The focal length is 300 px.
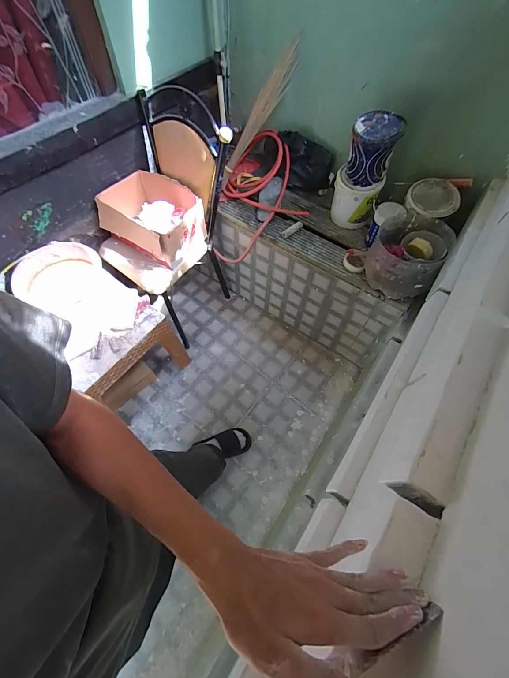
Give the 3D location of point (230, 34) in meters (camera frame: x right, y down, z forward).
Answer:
(-0.090, -1.137, 1.113)

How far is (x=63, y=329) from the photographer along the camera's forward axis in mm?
313

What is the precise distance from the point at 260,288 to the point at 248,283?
0.230ft

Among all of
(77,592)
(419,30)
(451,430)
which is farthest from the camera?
(419,30)

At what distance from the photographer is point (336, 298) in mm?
1235

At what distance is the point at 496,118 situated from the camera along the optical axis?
34.61 inches

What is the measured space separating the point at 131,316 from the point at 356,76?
1148 mm

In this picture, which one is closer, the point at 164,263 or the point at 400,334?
the point at 400,334

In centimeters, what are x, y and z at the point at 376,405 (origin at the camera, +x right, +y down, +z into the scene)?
(27.3, 14.8, 66.4)

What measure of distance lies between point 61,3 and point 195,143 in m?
0.428

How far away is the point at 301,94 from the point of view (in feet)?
3.570

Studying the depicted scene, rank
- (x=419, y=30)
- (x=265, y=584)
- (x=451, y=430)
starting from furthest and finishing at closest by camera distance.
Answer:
1. (x=419, y=30)
2. (x=451, y=430)
3. (x=265, y=584)

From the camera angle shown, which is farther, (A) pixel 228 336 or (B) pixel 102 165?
(A) pixel 228 336

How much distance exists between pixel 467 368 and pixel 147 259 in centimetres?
113.1

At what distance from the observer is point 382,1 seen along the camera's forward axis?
2.778 ft

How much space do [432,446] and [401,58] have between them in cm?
117.0

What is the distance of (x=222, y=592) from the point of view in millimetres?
249

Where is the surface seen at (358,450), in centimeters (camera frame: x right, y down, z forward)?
(21.7, 23.3, 62.1)

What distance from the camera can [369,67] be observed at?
963mm

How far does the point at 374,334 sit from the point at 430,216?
1.565ft

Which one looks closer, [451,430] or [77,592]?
[77,592]

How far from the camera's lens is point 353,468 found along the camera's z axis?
0.599 m

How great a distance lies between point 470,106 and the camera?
2.976ft
